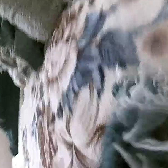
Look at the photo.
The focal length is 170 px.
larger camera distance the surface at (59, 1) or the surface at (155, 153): the surface at (59, 1)
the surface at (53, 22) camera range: 35.1 centimetres
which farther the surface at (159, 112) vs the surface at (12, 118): the surface at (12, 118)
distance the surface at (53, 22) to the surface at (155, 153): 34.5 centimetres
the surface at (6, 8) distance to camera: 32.1 centimetres
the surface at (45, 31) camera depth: 36.4 centimetres
